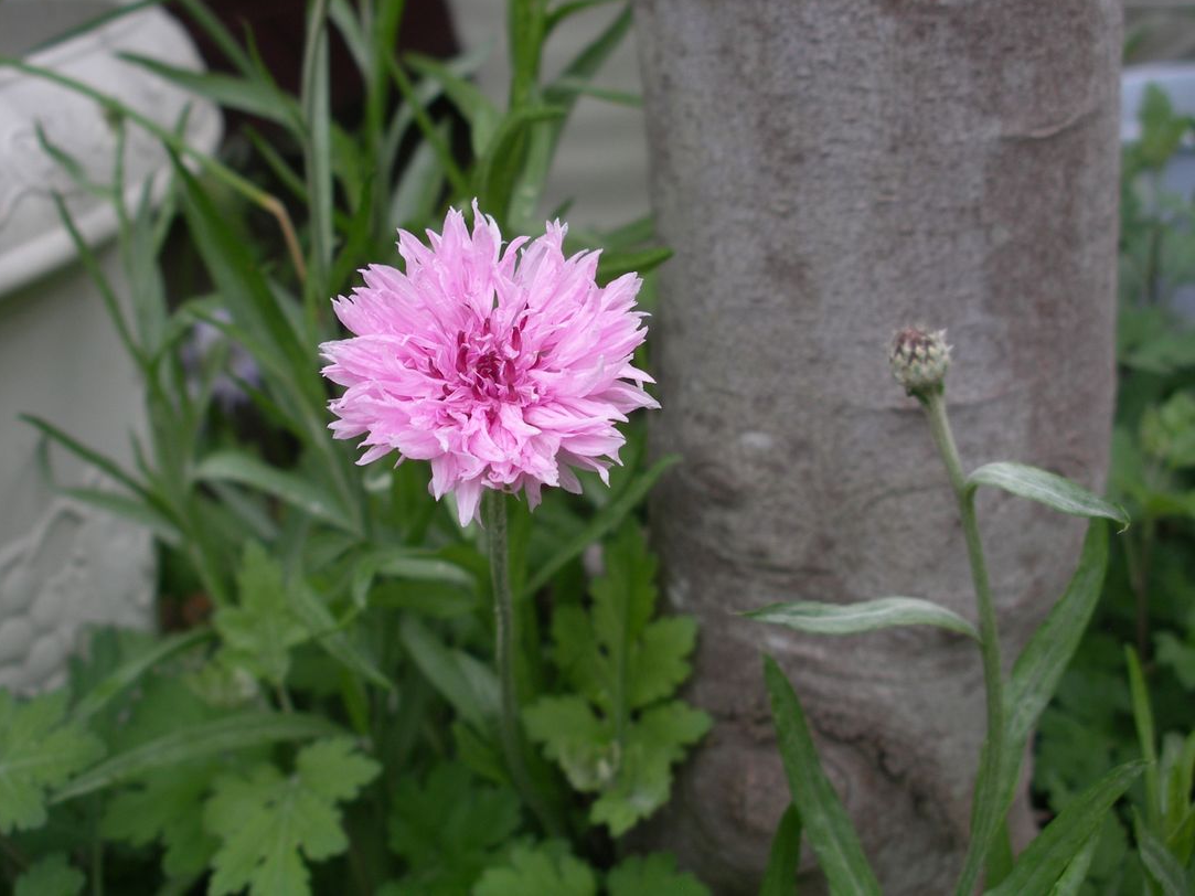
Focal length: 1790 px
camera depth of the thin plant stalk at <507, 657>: 28.2 cm
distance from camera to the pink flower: 23.4 cm
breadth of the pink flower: 4.3 cm
